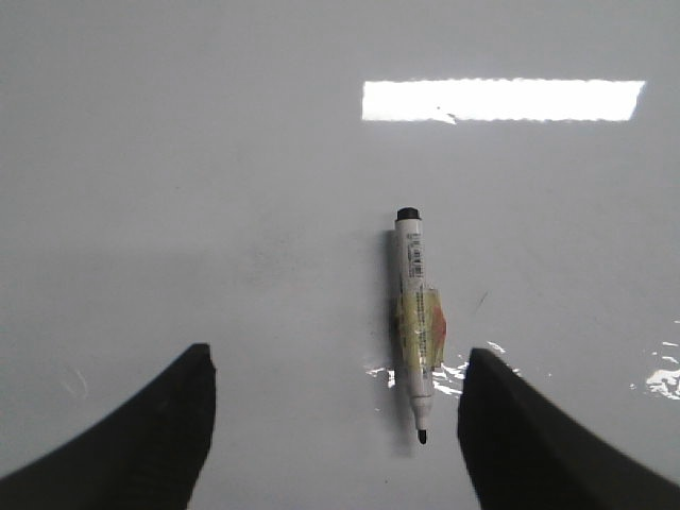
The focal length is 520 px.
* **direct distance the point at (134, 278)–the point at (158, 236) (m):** 0.03
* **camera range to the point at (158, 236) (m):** 0.32
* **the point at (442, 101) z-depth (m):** 0.34
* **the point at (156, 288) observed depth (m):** 0.31
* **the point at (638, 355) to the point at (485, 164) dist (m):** 0.15
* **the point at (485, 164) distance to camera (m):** 0.34
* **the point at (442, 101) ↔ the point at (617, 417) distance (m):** 0.22
